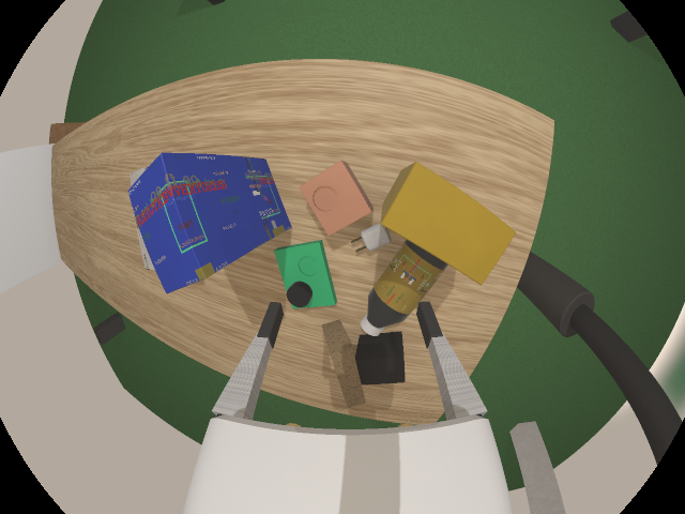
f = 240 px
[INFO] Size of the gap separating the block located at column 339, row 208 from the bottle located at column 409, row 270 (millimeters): 48
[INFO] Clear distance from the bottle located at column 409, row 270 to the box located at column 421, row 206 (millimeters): 7
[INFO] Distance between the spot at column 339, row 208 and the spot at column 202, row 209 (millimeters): 138
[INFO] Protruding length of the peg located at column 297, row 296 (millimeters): 14
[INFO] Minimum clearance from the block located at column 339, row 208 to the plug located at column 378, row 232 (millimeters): 16
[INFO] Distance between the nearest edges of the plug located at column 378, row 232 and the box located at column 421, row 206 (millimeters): 18
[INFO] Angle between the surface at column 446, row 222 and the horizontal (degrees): 0
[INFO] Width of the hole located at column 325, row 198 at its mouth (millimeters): 28
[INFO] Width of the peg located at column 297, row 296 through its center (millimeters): 33
